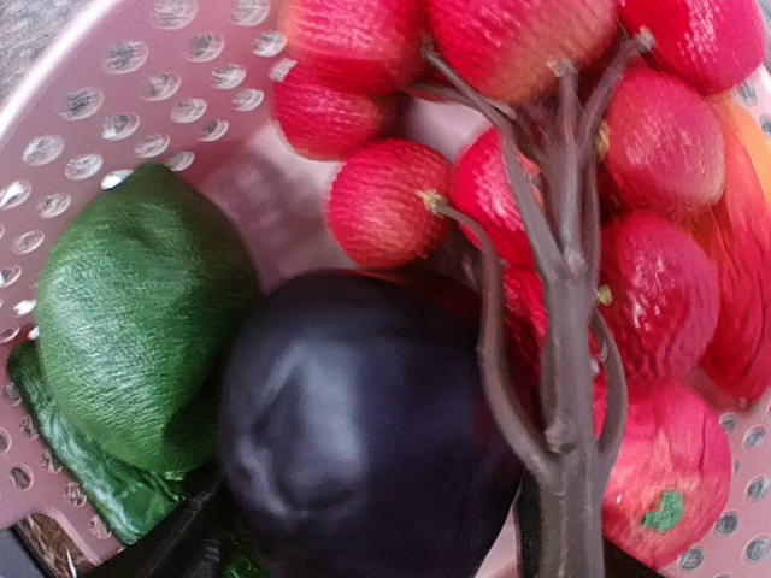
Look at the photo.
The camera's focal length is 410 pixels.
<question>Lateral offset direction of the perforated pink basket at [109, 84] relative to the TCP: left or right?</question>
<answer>Left.</answer>
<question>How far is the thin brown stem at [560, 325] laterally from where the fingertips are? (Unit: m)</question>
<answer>Right 0.025 metres.</answer>
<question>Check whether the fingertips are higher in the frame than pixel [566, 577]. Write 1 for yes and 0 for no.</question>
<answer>1.</answer>
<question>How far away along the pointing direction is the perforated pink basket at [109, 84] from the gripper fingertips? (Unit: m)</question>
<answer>Approximately 0.023 metres.</answer>
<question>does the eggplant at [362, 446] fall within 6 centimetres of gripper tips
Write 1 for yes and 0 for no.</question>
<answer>1</answer>
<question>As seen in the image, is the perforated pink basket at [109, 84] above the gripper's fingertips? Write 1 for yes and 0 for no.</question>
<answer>1.</answer>
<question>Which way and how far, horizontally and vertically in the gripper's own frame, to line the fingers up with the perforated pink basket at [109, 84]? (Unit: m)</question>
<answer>Left 0.060 metres, up 0.098 metres.</answer>
